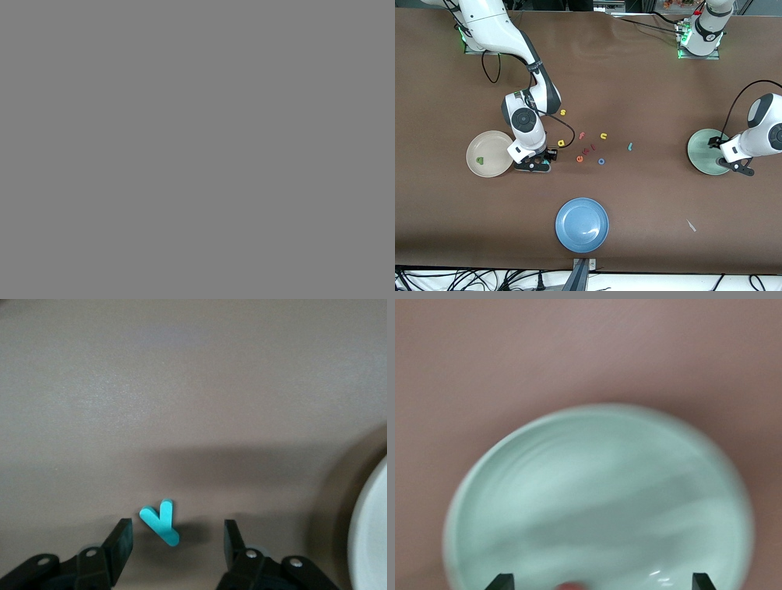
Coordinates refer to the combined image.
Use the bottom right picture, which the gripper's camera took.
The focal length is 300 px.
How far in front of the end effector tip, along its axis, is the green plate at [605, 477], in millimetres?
45
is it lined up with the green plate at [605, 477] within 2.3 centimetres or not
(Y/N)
N
